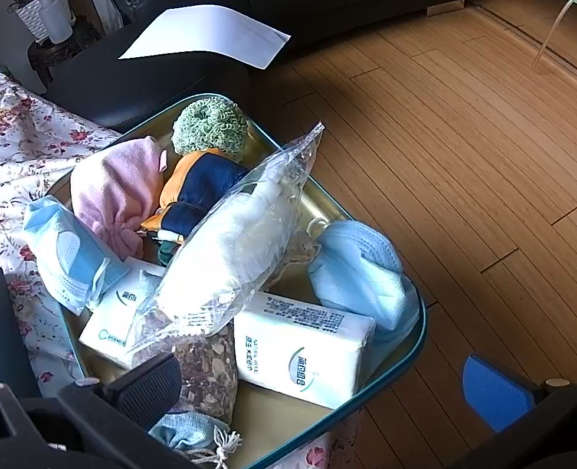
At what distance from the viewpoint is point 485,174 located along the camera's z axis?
0.775m

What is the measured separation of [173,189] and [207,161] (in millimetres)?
31

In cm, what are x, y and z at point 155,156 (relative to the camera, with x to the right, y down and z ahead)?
(-10.8, -6.3, 34.1)

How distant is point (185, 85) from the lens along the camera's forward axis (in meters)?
0.605

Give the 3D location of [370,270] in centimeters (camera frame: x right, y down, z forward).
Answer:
(4.3, 1.9, 23.0)

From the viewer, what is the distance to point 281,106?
95.8 cm

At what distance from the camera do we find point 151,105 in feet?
1.929

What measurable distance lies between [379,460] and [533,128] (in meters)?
0.738

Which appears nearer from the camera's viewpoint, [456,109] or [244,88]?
[244,88]

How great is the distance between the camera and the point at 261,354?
23.0 cm

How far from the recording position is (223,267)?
0.182 meters

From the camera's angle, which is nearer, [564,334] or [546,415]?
[546,415]

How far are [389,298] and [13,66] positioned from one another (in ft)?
3.831

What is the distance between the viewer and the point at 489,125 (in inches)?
33.41

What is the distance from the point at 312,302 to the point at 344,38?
1.023 meters

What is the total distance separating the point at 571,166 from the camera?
75.7 centimetres

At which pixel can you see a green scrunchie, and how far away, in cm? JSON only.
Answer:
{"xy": [209, 126], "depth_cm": 31.7}

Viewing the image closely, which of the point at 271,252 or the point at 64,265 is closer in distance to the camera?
the point at 271,252

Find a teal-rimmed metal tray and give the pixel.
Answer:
(424, 321)
